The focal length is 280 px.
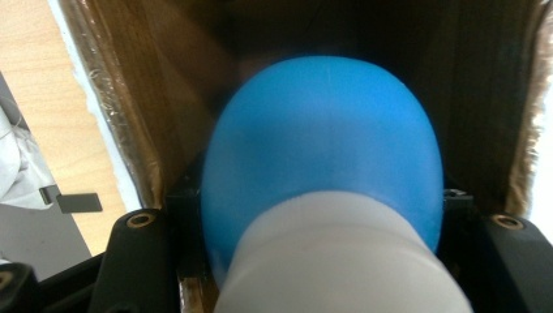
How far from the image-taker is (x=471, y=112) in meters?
0.072

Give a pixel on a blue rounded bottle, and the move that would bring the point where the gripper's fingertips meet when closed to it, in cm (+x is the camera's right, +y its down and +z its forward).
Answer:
[326,149], offset (0.2, -0.9, -4.6)

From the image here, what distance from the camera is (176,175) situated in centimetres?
8.0

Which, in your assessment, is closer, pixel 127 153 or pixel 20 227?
pixel 127 153

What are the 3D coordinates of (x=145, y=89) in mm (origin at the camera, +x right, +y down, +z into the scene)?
(-31, -16, 66)

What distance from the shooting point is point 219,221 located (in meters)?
0.074

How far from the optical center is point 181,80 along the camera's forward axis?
0.292 feet

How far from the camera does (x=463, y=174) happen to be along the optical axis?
0.261 ft

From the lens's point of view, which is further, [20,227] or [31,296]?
[20,227]

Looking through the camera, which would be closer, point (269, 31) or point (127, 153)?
point (127, 153)

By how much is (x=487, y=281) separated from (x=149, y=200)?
80mm

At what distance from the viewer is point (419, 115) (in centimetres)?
7.4

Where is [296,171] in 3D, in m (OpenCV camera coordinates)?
(0.005, 0.003, 0.068)

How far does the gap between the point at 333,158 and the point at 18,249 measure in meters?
1.555

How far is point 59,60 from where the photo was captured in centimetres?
23.9

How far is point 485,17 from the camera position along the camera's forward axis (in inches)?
2.45

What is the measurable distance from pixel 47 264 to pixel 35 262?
47 mm

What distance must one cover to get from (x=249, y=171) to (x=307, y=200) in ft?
0.054
